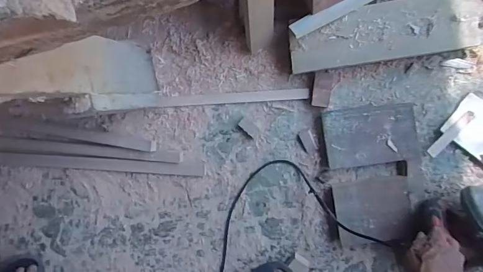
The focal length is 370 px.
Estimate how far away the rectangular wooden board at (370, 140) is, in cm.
87.2
